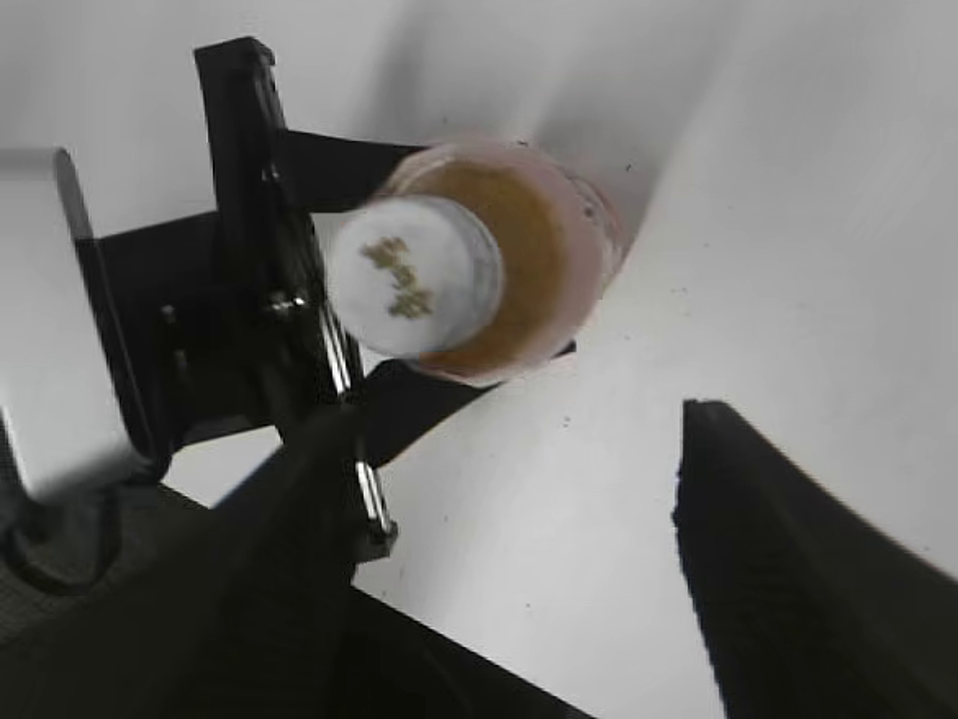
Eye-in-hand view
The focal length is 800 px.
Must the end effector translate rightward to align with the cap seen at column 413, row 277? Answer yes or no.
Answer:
No
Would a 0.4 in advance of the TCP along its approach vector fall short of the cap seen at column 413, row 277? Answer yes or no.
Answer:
Yes
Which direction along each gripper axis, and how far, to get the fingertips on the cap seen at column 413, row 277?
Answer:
Left 0.7 in, then up 0.8 in, then forward 1.0 in
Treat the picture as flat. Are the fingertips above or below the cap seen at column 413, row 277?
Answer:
Below
